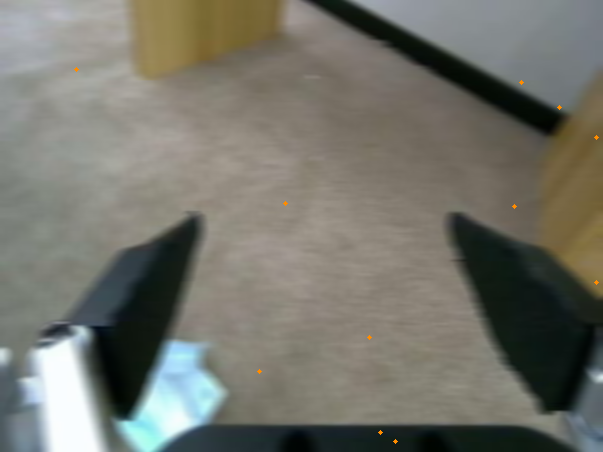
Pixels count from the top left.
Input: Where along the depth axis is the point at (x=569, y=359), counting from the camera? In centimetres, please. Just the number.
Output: 7.1
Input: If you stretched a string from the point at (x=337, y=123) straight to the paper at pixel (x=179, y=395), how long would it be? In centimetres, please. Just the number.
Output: 45.4
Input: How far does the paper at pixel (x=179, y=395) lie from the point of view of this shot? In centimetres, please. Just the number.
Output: 22.1
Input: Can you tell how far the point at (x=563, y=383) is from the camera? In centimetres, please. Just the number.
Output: 7.3
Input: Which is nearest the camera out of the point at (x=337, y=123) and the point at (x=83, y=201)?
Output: point at (x=83, y=201)
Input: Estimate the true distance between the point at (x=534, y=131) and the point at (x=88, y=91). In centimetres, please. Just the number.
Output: 97.3
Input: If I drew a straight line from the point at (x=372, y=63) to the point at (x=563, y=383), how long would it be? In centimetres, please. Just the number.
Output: 81.7
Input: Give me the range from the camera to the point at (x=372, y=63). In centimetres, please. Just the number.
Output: 80.2
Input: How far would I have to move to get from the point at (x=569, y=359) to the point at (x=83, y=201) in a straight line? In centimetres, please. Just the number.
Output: 42.1
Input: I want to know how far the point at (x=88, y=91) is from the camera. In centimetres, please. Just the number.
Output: 46.9
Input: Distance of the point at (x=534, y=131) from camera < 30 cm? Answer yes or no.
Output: no
